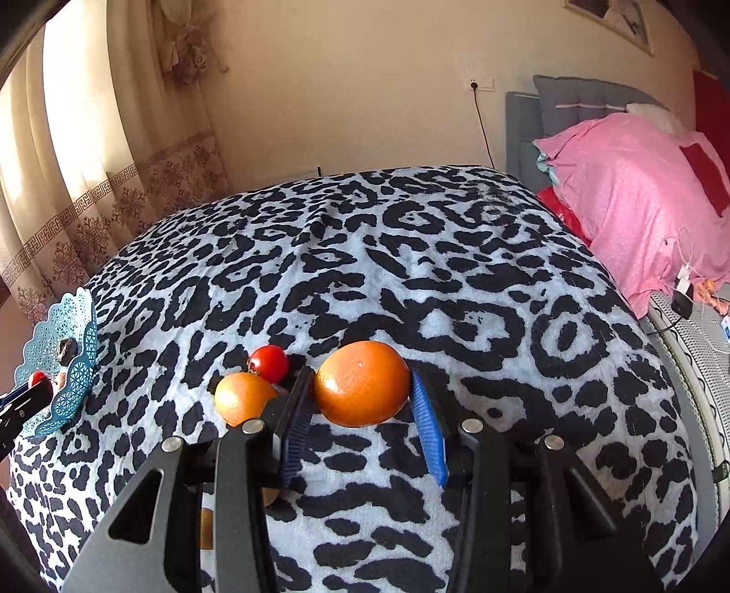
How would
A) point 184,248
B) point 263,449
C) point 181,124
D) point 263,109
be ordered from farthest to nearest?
point 263,109 > point 181,124 > point 184,248 > point 263,449

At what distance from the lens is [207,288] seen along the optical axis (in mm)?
263

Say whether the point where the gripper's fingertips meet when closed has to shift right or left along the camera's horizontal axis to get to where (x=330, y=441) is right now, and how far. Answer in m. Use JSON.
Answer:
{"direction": "left", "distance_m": 0.020}

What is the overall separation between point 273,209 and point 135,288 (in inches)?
9.32

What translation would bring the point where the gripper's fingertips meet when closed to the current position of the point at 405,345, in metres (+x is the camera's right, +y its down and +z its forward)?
(0.028, -0.006, 0.059)

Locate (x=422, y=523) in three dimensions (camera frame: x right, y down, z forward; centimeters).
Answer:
(3.0, 11.2, 10.7)

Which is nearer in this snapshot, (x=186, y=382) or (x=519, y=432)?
(x=519, y=432)

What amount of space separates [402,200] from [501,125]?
4.754ft

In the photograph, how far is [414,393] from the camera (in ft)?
0.359

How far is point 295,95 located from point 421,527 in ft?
5.468

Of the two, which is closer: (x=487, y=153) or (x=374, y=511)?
(x=374, y=511)

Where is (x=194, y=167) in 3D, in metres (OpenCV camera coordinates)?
(-0.898, -0.714, 1.185)

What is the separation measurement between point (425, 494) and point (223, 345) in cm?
18.7

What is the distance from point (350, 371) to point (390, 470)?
71 mm

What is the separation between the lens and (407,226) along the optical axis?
0.291 meters

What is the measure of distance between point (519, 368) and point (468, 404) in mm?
44

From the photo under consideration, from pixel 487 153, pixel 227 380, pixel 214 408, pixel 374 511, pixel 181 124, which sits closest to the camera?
pixel 374 511

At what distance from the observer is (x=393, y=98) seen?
3.932ft

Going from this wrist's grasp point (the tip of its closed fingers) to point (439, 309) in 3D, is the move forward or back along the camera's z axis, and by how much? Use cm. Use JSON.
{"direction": "forward", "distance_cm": 7.3}

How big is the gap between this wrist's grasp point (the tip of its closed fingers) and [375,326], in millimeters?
77

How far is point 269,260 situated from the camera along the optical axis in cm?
28.1

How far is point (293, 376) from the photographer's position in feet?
0.600

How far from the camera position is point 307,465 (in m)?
0.139

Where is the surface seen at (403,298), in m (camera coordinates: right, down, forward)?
(0.032, -0.002, 0.222)

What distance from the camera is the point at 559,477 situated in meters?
0.049

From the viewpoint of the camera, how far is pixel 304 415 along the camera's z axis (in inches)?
3.69

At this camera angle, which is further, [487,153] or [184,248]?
[487,153]
